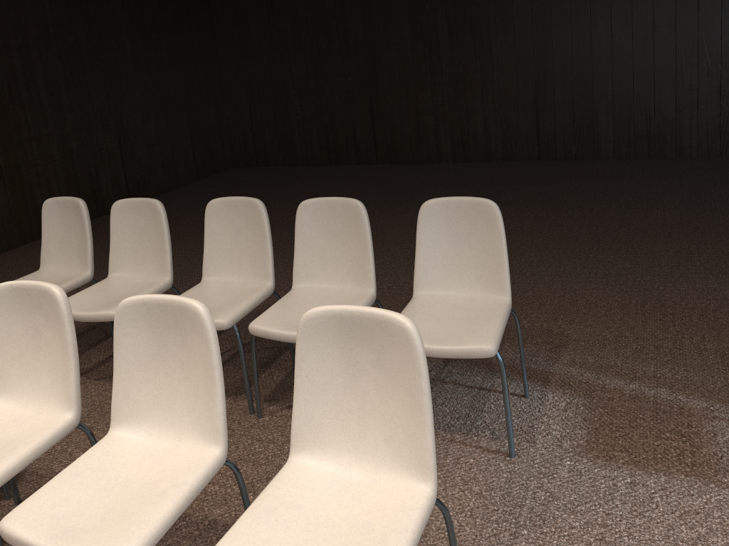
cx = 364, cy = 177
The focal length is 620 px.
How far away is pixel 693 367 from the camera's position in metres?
2.84

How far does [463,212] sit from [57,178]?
534cm

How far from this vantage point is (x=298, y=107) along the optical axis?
874 centimetres

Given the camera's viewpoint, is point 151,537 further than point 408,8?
No

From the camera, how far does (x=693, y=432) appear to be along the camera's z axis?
2400 mm

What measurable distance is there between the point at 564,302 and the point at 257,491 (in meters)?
2.09

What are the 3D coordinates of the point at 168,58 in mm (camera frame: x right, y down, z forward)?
(-2561, -1545, 8148)

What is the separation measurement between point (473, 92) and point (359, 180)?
1.79 metres

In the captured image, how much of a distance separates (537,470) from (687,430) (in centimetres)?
64

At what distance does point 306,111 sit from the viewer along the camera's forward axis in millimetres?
8705

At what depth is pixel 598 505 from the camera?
209 centimetres

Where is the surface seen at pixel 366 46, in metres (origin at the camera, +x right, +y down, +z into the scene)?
(0.02, -1.70, 8.13)

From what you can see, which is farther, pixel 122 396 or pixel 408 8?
pixel 408 8

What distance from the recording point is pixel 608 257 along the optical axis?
168 inches

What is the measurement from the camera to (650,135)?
7.03 m

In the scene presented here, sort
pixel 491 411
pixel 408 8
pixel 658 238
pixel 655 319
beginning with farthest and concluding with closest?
pixel 408 8, pixel 658 238, pixel 655 319, pixel 491 411

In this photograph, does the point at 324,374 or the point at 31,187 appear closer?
the point at 324,374

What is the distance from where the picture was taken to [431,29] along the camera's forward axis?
7744 millimetres

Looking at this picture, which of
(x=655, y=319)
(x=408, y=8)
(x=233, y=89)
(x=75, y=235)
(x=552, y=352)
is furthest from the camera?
(x=233, y=89)

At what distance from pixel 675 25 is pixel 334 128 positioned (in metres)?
4.31

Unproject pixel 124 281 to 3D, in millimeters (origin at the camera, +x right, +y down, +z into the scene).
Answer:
(-1315, 576, 3415)

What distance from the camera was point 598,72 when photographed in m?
7.09

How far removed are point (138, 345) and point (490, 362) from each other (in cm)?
177
